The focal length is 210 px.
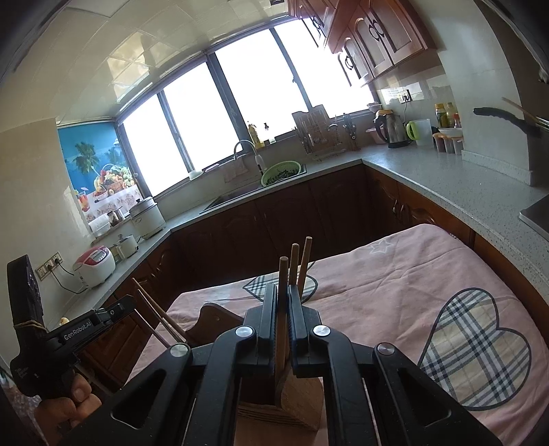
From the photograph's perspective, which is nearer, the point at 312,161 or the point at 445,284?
the point at 445,284

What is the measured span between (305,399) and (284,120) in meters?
1.966

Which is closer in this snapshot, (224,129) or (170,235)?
(170,235)

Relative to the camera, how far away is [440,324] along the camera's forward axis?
22.0 cm

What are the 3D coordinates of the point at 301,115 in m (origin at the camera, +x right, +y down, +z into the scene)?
(0.176, -0.916, 1.431)

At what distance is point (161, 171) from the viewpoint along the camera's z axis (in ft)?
6.629

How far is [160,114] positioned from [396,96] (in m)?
2.254

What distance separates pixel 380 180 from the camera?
94.7 cm

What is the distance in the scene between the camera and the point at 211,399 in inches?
1.59

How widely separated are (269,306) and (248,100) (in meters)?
2.038

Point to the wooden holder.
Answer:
(299, 395)

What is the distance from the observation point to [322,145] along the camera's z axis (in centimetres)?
146.2

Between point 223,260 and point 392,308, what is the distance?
1370mm

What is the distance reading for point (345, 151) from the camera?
145.1 cm

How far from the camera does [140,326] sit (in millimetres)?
943

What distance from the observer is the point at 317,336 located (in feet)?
0.232

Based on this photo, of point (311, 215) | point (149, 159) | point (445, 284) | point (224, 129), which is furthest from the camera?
point (149, 159)

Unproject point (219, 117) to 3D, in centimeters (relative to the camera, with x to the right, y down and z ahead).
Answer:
(-56.7, -113.2, 174.9)
